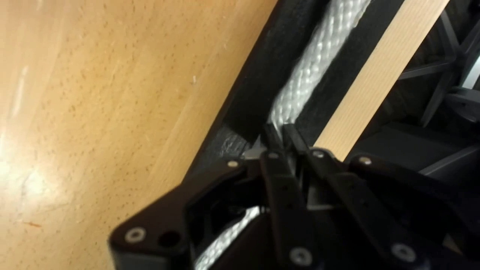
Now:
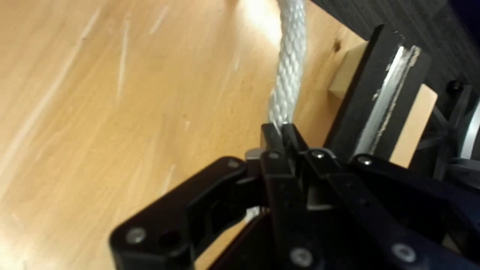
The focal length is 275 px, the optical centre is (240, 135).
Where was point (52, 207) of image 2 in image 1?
out of view
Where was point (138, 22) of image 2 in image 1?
out of view
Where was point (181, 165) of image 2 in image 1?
[59, 63]
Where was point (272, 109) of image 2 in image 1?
moved
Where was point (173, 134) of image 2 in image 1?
[39, 15]
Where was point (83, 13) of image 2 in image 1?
out of view
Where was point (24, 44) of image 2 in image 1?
out of view
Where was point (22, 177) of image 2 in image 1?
out of view
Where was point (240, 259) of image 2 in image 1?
on the gripper
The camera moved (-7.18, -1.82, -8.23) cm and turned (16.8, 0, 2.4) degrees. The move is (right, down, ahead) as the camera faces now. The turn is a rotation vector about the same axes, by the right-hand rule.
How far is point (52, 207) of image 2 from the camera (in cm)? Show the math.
Same point in image 1: out of view, so can't triangulate
Depth ≈ 25.9 cm
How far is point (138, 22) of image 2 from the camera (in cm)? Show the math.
Same point in image 1: out of view, so can't triangulate
Depth ≈ 27.7 cm
